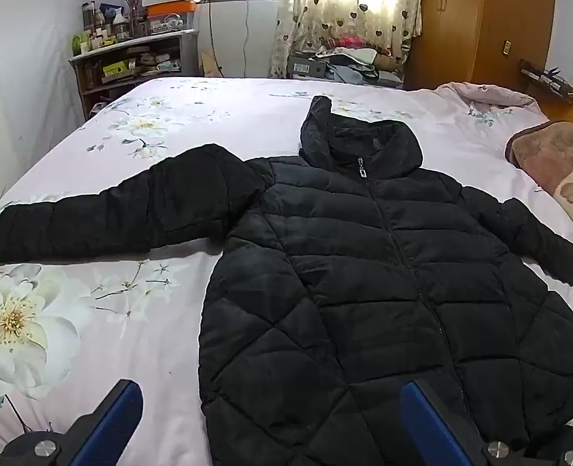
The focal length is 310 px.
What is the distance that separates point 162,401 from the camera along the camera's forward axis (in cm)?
22.7

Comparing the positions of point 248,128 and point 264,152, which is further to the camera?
point 248,128

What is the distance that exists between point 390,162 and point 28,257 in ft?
2.04

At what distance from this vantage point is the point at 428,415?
0.08 m

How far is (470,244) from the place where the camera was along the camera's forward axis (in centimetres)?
40.9

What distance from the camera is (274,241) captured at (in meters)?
0.35

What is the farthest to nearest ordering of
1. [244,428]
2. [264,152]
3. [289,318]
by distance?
[264,152] → [289,318] → [244,428]

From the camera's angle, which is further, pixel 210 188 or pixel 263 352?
pixel 210 188

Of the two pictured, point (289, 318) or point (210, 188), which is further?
point (210, 188)

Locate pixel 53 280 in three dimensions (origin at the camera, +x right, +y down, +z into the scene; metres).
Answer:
(-0.299, 0.047, 0.319)

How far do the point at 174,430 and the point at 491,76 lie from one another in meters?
1.85

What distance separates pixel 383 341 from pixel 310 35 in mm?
2077

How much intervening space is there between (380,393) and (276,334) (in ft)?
0.34

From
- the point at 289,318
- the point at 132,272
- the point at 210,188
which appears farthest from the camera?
the point at 210,188

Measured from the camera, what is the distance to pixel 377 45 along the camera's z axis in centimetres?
166.8

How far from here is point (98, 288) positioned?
32.4cm

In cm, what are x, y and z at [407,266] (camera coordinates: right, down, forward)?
(15.0, 3.7, 36.5)

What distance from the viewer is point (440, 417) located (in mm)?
73

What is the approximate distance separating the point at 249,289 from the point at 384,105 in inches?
39.58

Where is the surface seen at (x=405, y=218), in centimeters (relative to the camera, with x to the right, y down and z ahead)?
(17.4, -2.6, 43.6)

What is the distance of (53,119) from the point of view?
4.114ft

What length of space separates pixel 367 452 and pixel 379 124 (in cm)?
64.8

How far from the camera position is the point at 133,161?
56.5 centimetres
